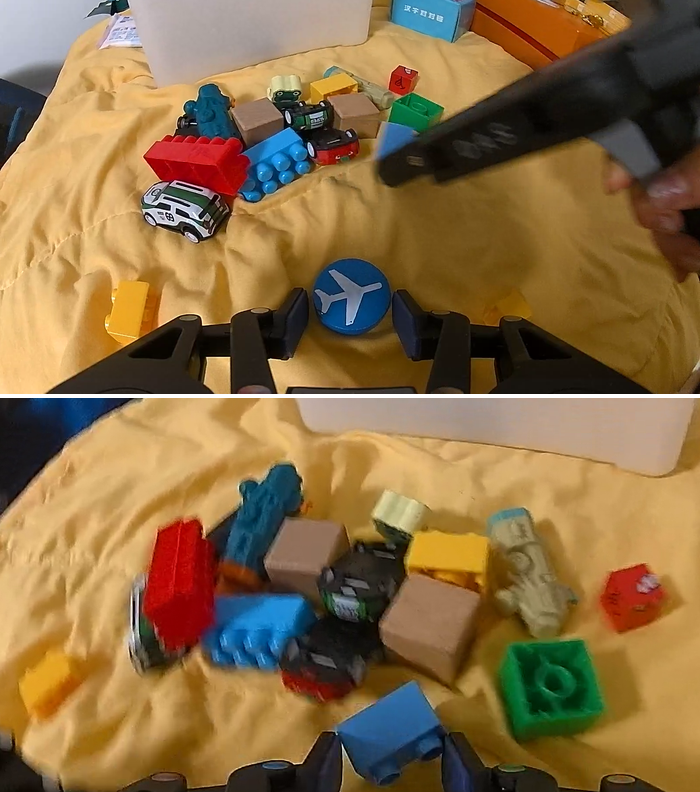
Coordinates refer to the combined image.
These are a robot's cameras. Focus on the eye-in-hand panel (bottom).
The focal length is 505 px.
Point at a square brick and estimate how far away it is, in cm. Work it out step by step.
Pixel: (552, 690)
Endpoints: (538, 640), (560, 735)
Apparent size = √((560 - 538)² + (735 - 640)²) = 98 px
True size ≈ 3.5 cm
Distance from the camera = focal length × true size / apparent size = 505 × 3.5 / 98 = 18.0 cm
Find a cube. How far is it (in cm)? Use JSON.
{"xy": [632, 596], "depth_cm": 19.1}
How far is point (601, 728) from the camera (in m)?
0.177
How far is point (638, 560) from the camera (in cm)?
22.0
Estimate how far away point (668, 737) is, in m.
0.168
